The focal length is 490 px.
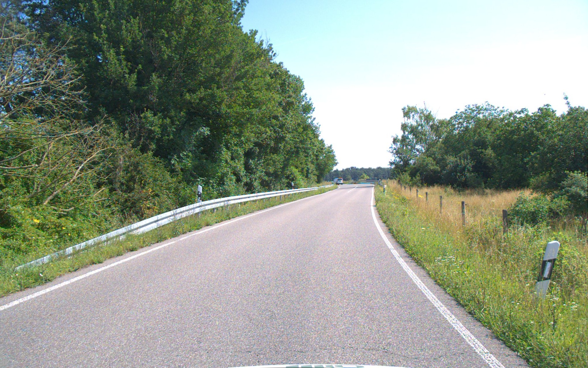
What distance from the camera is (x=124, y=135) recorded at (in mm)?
20492

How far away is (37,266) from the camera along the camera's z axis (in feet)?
24.8

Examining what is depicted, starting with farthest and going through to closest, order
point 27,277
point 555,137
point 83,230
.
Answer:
point 555,137
point 83,230
point 27,277

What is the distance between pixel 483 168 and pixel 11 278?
2681 inches

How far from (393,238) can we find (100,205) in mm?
9553

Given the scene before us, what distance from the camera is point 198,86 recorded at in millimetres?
21168

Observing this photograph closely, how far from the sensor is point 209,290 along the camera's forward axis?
6.88 metres

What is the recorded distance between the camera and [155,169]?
19.2 metres

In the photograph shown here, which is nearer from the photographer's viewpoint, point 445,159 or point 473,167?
point 473,167

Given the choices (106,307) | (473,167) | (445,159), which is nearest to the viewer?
(106,307)

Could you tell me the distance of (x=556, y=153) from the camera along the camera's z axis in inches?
958

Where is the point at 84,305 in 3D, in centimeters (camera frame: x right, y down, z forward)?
(-259, 143, 596)

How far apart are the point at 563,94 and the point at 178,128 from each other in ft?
63.2

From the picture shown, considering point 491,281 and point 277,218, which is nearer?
point 491,281

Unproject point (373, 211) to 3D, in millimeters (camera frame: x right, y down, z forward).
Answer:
(3570, 1377, 23756)

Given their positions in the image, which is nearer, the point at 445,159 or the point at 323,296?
the point at 323,296

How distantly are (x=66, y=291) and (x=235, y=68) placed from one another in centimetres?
1707

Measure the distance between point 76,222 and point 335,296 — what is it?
8.80m

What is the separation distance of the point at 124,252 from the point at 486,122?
73328 mm

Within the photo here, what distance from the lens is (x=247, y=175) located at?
112ft

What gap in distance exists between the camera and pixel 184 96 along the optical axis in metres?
20.5

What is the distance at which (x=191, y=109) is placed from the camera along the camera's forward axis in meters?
21.0

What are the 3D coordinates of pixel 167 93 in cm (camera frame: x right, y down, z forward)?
(-554, -350, 2088)
